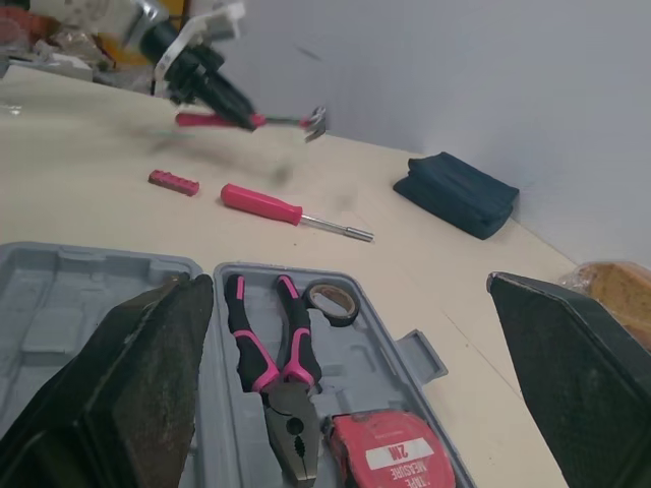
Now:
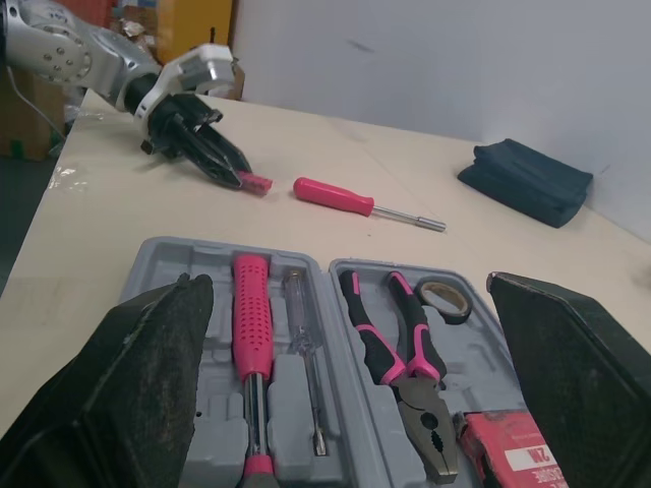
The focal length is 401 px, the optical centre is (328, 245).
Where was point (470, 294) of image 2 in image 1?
[358, 296]
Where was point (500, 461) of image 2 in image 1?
[360, 461]
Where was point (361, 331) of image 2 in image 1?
[238, 338]
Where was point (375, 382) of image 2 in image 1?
[245, 390]
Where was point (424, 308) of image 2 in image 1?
[309, 311]
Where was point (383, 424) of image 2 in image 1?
[245, 433]
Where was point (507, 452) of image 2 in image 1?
[367, 452]
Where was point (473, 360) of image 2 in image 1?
[355, 361]
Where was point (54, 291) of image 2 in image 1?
out of view
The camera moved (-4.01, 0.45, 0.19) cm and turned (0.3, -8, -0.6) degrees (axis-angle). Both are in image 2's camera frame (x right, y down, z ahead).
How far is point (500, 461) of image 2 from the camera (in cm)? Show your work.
In image 1: (360, 461)
Lens distortion: small
With the camera's turn undone = (360, 461) rotated by (-0.3, 8, 0.6) degrees = (415, 469)
Shift in x = 415 − 500 = -85 px
Pixels from centre = 415 − 328 = 87 px
Depth = (focal length × move right − pixels from centre × move ahead) / shift = (401 × (-4.01) − 87 × 0.19) / (-85) = (-1608.01 − 16.53) / (-85) = -1624.54 / (-85) = 19.1 cm
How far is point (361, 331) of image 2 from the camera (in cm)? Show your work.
In image 1: (238, 338)
Lens distortion: small
With the camera's turn undone = (238, 338) rotated by (-0.3, 8, 0.6) degrees = (294, 338)
Shift in x = 294 − 361 = -67 px
Pixels from centre = 294 − 328 = -34 px
Depth = (focal length × move right − pixels from centre × move ahead) / shift = (401 × (-4.01) − (-34) × 0.19) / (-67) = (-1608.01 − (-6.46)) / (-67) = -1601.55 / (-67) = 23.9 cm
